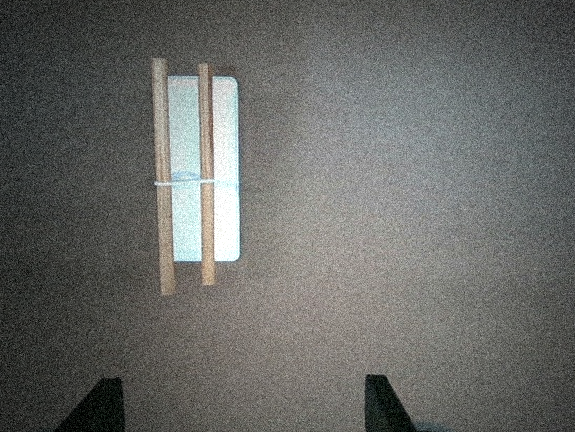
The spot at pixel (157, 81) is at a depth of 39 cm.
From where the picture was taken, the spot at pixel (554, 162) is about 58 cm away.
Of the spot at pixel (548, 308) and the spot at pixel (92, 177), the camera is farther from the spot at pixel (548, 308).
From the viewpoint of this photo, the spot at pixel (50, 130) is 51 cm away.
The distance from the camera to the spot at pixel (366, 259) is 58 cm.
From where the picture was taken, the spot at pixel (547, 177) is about 58 cm away.
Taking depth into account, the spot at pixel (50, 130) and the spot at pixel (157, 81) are 22 cm apart.
